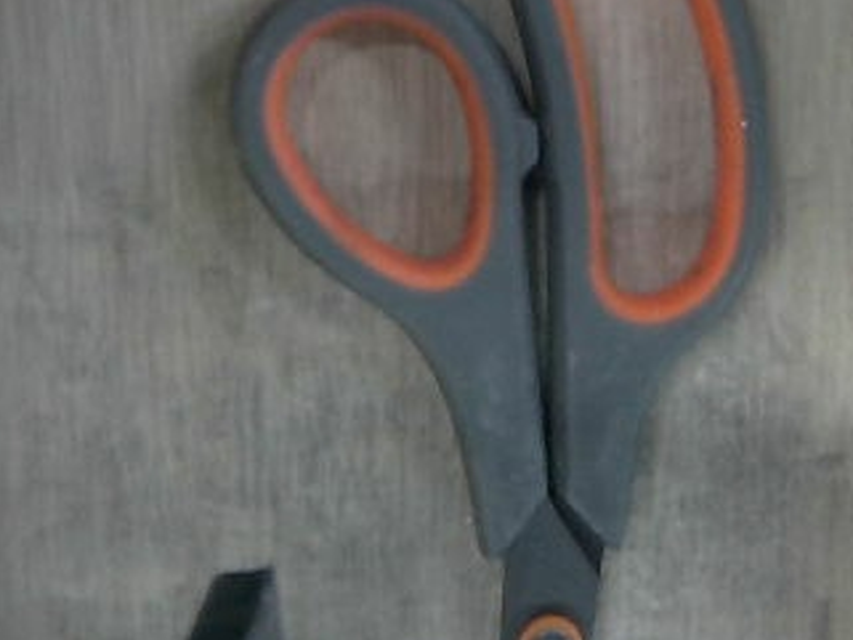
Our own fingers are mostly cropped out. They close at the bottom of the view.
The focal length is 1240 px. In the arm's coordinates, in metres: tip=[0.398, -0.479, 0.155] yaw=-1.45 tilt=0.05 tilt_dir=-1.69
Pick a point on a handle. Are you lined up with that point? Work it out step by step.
Handle: at (615, 335)
Spot straight below the gripper: (564, 526)
Error right in the image ≈ 0.008 m
Error up in the image ≈ 0.030 m
Image right, in the arm's axes = (cos(yaw), sin(yaw)) = (cos(-1.45), sin(-1.45)) = (0.121, -0.993)
Image up, in the arm's axes = (-sin(yaw), cos(yaw)) = (0.993, 0.121)
Move = error right · image right + error up · image up = 0.008 · (0.121, -0.993) + 0.030 · (0.993, 0.121) = (0.031, -0.004) m
Goal = tip + move = (0.398, -0.479) + (0.031, -0.004) = (0.429, -0.483) m
Length of the move = √(0.031² + (-0.004)²) = 0.031 m
Lined up (within 0.02 m)? 0.031 ≥ 0.02, so no
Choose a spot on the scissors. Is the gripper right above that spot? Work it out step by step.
Scissors: at (551, 415)
Spot straight below the gripper: (564, 526)
Error right in the image ≈ -0.002 m
Error up in the image ≈ 0.018 m
Image right, in the arm's axes = (cos(yaw), sin(yaw)) = (cos(-1.45), sin(-1.45)) = (0.121, -0.993)
Image up, in the arm's axes = (-sin(yaw), cos(yaw)) = (0.993, 0.121)
Move = error right · image right + error up · image up = -0.002 · (0.121, -0.993) + 0.018 · (0.993, 0.121) = (0.018, 0.004) m
Goal = tip + move = (0.398, -0.479) + (0.018, 0.004) = (0.416, -0.475) m
Length of the move = √(0.018² + 0.004²) = 0.018 m
Lined up (within 0.02 m)? 0.018 < 0.02, so yes
